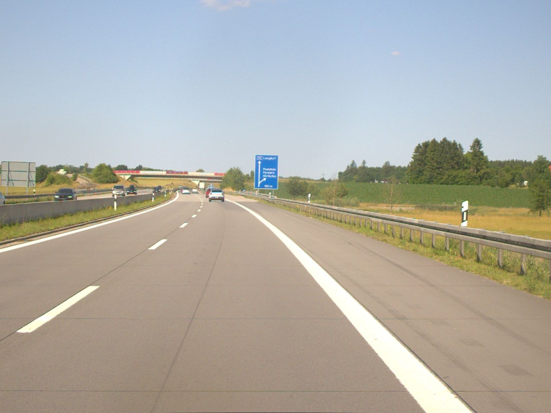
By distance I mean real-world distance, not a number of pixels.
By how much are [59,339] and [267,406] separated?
163 inches

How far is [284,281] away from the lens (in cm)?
1930

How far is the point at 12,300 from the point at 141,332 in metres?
4.06

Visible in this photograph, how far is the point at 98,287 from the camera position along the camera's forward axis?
711 inches

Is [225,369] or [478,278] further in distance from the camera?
[478,278]

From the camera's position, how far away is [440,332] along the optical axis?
41.6ft

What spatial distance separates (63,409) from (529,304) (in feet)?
29.5

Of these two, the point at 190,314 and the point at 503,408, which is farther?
the point at 190,314

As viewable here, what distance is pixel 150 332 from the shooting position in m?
12.4

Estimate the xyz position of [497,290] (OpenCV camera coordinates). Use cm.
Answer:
(332, 126, 1775)

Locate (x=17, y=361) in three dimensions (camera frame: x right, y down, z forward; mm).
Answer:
(-2262, 1357, 10326)

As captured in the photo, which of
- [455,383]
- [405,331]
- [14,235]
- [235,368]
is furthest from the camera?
[14,235]

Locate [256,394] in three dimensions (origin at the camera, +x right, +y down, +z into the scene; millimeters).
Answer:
(-143, 1386, 8733)

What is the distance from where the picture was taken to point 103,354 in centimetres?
1085

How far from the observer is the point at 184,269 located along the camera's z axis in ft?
72.4

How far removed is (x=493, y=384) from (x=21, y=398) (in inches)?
143

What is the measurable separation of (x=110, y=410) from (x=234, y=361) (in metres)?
2.38

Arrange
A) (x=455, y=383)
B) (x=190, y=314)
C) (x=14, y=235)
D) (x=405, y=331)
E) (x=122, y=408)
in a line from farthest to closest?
1. (x=14, y=235)
2. (x=190, y=314)
3. (x=405, y=331)
4. (x=455, y=383)
5. (x=122, y=408)

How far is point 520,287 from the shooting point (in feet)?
61.7

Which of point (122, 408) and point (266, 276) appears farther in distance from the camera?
point (266, 276)

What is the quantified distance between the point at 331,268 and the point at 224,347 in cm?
1131

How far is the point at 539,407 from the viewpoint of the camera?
327 inches

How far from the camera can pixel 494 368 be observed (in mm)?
10124
